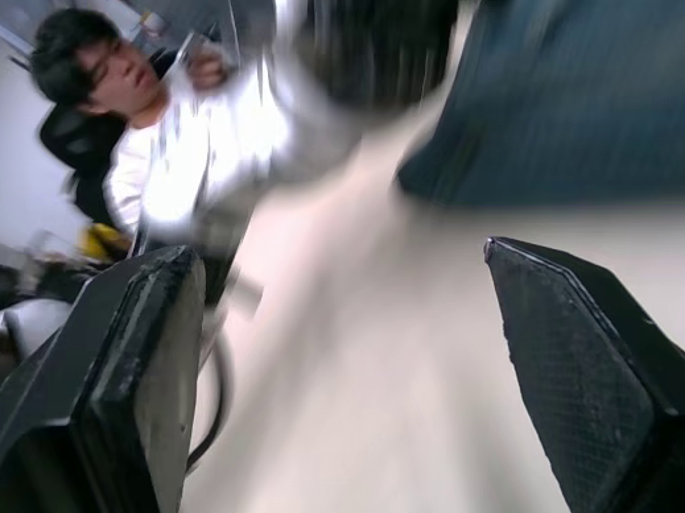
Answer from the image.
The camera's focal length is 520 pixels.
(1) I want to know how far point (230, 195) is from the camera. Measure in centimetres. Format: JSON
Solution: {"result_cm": 26.0}
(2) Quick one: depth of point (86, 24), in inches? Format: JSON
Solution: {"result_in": 36.8}
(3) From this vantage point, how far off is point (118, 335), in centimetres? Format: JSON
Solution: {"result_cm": 6.2}
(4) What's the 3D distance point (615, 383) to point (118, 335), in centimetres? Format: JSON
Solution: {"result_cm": 6.0}
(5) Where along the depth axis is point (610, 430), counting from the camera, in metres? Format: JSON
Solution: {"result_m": 0.064}
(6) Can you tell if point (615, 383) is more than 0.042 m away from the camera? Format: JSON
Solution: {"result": true}
